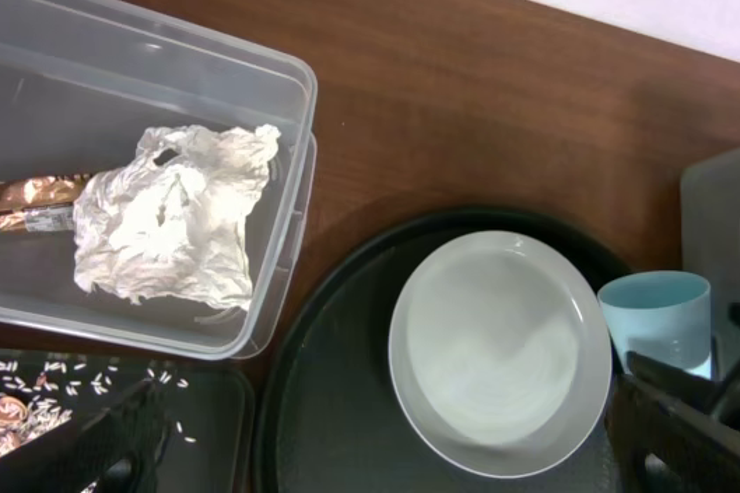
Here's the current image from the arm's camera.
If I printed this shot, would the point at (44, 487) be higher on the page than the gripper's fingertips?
No.

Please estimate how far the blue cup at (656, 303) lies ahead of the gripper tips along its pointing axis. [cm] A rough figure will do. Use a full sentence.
Moving straight along its axis, the tool tip reaches the level of the blue cup at (656, 303) after 23 centimeters.

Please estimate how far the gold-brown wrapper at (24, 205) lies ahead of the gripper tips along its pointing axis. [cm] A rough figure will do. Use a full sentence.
Moving straight along its axis, the tool tip reaches the level of the gold-brown wrapper at (24, 205) after 20 centimeters.

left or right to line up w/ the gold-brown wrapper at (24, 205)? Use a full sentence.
With the gripper as reference, the gold-brown wrapper at (24, 205) sits to the left.

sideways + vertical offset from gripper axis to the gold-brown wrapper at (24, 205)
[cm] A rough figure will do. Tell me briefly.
Go 24 centimeters left and 4 centimeters down.

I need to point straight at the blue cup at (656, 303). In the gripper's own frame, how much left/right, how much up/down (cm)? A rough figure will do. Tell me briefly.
You'd move 21 centimeters right and 13 centimeters down.

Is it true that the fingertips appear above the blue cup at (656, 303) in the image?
No.

